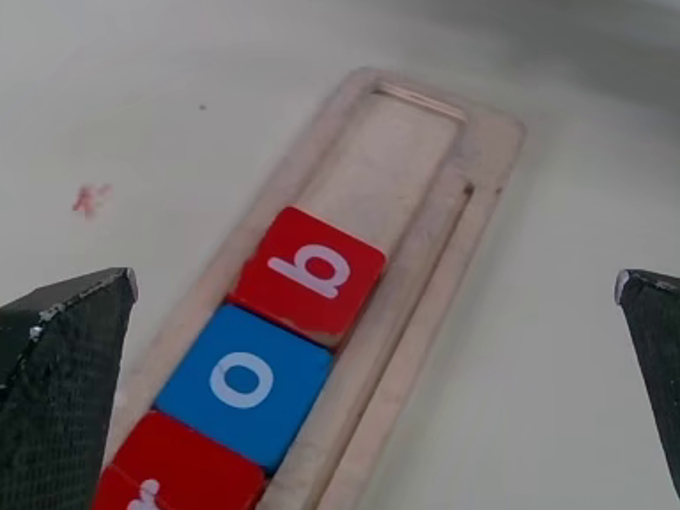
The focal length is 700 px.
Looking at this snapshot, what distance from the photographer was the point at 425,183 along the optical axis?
200mm

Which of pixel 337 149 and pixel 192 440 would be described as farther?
pixel 337 149

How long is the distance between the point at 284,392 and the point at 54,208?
84 mm

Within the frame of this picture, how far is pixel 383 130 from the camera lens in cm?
21.1

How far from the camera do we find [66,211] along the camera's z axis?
18.5 cm

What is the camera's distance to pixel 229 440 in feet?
0.48

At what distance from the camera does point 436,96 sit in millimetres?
221

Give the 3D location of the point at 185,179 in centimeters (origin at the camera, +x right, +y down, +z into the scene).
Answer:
(-4.4, -2.1, 19.4)

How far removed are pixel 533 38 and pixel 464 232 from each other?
0.09m

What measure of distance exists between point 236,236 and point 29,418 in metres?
0.12

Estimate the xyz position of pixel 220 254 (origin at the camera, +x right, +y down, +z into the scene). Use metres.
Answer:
(-0.031, 0.000, 0.182)

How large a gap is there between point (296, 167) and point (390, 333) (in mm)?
57

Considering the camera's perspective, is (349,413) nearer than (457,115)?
Yes

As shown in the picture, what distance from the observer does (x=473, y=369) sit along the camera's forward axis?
173 millimetres

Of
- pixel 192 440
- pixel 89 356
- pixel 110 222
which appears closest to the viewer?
pixel 89 356

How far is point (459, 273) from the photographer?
185 millimetres

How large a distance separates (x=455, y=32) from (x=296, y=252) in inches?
4.42

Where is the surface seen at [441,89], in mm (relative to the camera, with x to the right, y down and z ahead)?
(32, -53, 223)

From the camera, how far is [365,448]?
6.17 inches

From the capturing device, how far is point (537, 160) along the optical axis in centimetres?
21.1

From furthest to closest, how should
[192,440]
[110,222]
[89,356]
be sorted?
[110,222], [192,440], [89,356]

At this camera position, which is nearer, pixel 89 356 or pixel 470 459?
pixel 89 356
